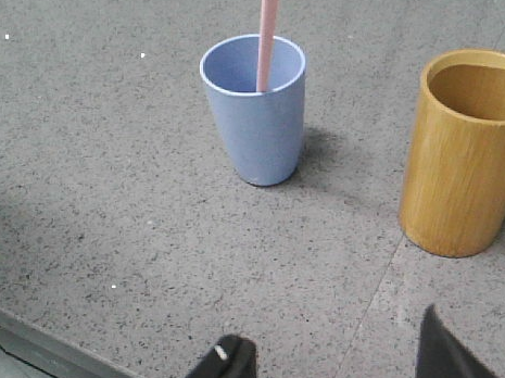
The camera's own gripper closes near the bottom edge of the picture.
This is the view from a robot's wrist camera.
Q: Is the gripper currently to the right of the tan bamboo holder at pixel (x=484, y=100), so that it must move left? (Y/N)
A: N.
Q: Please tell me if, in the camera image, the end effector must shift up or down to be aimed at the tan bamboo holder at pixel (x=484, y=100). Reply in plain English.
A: Go up to aim at the tan bamboo holder at pixel (x=484, y=100).
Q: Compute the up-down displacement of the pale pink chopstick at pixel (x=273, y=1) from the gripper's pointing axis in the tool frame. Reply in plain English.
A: Approximately 0.081 meters up.
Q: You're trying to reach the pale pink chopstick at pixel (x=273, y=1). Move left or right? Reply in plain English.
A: Left, that's it.
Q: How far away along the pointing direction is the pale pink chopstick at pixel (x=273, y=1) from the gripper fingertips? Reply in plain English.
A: 0.205 meters more.
